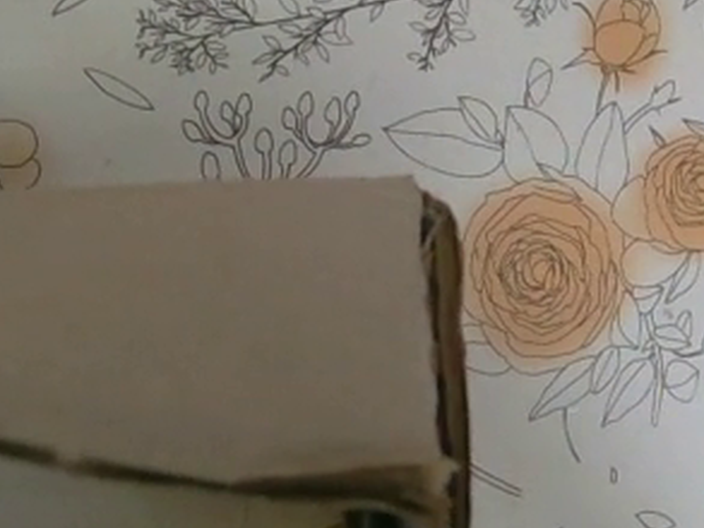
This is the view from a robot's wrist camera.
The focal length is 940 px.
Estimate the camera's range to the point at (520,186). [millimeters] ~196 mm
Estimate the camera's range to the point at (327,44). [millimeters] ~185 mm
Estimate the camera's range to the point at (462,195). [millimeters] ~193 mm
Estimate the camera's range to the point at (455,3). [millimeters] ~192 mm
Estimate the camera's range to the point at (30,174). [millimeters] ~171 mm
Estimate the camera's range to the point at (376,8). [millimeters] ~188 mm
